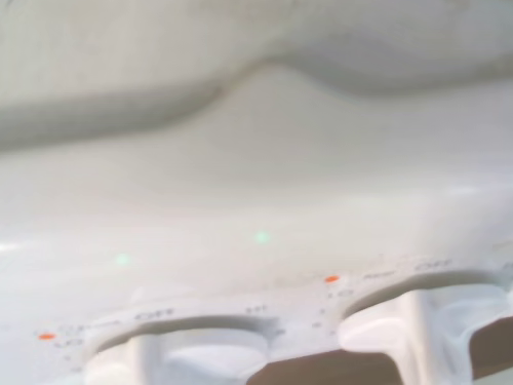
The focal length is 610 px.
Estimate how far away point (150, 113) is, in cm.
13.1
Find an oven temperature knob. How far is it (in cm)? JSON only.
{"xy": [200, 356], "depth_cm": 15.9}
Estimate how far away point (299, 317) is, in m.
0.173
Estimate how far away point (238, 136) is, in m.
0.122
